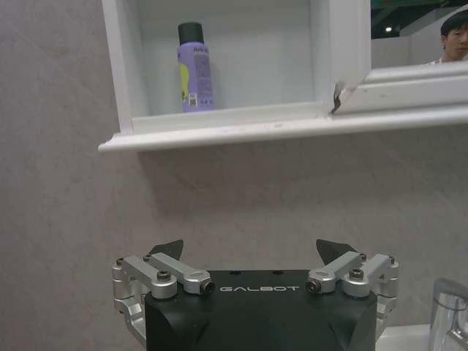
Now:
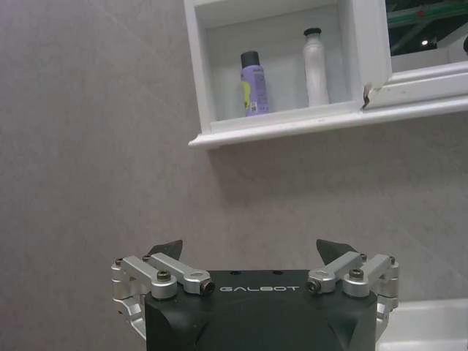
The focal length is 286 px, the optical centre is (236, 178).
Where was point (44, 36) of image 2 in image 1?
out of view
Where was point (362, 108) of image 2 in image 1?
[331, 113]
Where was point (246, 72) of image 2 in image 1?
[185, 50]
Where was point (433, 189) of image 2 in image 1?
[402, 206]
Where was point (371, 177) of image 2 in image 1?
[335, 191]
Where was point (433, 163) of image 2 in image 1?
[404, 177]
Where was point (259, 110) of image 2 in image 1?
[200, 104]
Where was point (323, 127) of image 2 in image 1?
[281, 134]
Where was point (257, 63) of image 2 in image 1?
[200, 39]
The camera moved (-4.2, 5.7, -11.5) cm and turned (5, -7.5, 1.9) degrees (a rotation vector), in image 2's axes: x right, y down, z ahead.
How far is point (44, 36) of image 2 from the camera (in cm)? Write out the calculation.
In image 1: out of view, so can't triangulate
Depth ≈ 63.8 cm
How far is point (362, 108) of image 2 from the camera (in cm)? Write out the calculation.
In image 1: (331, 113)
Lens distortion: small
Without the rotation = (331, 113) rotated by (-5, 7.5, -1.9) degrees = (371, 132)
Parallax in y = 132 − 108 = 24 px
Pixels from centre = 132 − 178 = -46 px
Depth = (focal length × move down − pixels from centre × move ahead) ÷ parallax = (286 × 5.7 − (-46) × (-11.5)) ÷ 24 = (1630.2 − 529) ÷ 24 = 1101.2 ÷ 24 = 45.9 cm
